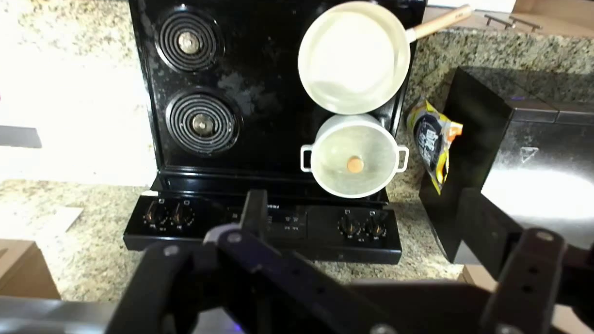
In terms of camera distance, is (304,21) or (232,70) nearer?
(304,21)

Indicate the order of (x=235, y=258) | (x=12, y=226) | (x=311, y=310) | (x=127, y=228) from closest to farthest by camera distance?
1. (x=311, y=310)
2. (x=235, y=258)
3. (x=127, y=228)
4. (x=12, y=226)

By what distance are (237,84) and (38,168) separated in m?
0.814

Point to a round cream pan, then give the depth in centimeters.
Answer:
(354, 58), 97.2 centimeters

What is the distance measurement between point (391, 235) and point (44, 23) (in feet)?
3.783

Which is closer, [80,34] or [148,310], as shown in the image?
[148,310]

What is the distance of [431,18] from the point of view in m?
0.956

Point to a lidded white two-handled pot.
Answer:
(337,155)

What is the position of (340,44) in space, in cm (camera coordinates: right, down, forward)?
(11.5, -32.6, 95.2)

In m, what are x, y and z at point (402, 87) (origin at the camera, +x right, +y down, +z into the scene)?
(0.298, -0.223, 1.005)

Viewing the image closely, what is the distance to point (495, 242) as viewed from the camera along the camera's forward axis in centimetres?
13.1

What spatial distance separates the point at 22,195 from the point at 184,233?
2.190 feet

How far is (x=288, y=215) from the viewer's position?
1048mm

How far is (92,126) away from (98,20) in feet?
1.133

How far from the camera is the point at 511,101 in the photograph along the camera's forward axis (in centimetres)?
79.0

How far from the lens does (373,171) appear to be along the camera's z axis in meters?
1.035

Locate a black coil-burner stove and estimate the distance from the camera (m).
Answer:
(267, 141), 1.120 m

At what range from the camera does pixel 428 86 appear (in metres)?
1.083

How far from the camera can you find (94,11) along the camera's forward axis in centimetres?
99.6

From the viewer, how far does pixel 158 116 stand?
1086 mm
